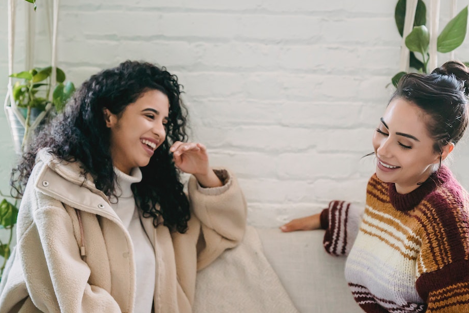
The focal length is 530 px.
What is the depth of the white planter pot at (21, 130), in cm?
173.6
